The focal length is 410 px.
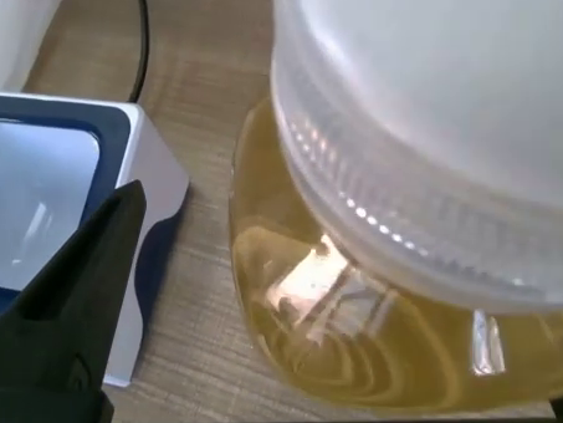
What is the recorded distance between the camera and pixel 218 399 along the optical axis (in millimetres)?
185

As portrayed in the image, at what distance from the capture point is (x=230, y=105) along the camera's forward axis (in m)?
0.253

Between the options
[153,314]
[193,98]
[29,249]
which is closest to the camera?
[29,249]

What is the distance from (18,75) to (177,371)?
19.9 cm

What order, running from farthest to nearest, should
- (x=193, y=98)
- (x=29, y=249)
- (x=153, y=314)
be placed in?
(x=193, y=98) > (x=153, y=314) > (x=29, y=249)

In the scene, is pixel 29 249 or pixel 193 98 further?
pixel 193 98

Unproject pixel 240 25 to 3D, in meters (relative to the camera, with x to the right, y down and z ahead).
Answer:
(-0.029, -0.131, 0.286)

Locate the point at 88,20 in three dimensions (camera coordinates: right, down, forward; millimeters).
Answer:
(-137, -136, 283)

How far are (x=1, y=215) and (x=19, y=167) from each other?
0.022 metres

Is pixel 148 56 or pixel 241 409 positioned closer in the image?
pixel 241 409

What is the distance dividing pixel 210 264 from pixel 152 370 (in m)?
0.058

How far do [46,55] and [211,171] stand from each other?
0.149 meters

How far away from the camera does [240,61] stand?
26.9 cm

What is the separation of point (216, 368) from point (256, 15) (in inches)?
9.32

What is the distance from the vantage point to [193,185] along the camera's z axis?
0.747ft

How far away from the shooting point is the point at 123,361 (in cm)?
17.0

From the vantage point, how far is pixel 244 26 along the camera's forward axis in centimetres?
28.5

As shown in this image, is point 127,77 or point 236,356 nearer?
point 236,356

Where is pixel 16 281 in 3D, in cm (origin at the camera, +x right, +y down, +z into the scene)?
(-10.1, 2.7, 15.2)

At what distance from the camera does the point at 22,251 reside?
0.159 meters

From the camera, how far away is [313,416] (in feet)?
0.583

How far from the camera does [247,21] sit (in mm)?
287
